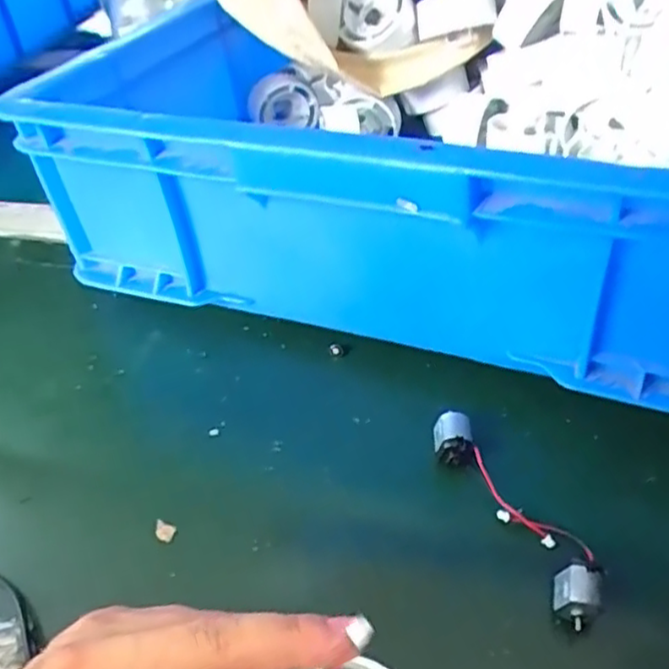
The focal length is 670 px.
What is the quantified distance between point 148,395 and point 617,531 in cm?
25.9

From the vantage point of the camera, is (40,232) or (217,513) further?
(40,232)

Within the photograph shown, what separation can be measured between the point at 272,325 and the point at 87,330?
11.8 centimetres

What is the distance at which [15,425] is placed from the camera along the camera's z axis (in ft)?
1.247

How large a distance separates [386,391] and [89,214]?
22.1 centimetres

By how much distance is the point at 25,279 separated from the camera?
0.466m

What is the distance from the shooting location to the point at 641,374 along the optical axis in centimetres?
30.9

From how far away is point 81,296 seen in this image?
0.438 m

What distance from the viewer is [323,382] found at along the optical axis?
377mm

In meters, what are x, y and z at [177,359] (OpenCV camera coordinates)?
(-0.094, 0.015, 0.402)

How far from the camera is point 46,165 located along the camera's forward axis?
0.367 m

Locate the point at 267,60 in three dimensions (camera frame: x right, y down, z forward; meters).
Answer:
(-0.050, -0.205, 0.502)

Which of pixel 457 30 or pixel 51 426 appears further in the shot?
pixel 457 30

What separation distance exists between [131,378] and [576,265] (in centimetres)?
25.6

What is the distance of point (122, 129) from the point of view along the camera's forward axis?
321 millimetres

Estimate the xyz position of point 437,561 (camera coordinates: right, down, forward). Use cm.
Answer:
(4.8, 10.5, 31.0)

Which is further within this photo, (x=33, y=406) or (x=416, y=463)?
(x=33, y=406)

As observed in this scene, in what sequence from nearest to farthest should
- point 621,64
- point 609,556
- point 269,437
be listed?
1. point 609,556
2. point 269,437
3. point 621,64

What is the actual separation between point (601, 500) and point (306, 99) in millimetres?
374

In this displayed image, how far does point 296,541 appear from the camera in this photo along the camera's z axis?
0.319 metres

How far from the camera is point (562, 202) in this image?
0.259m

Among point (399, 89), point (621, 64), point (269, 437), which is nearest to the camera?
point (269, 437)

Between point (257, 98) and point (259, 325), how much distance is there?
19.4 cm
